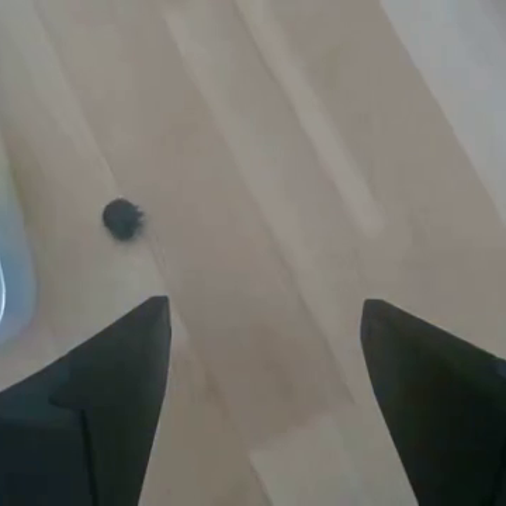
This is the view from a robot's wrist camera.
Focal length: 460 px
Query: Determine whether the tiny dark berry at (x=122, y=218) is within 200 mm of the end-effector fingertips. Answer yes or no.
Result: Yes
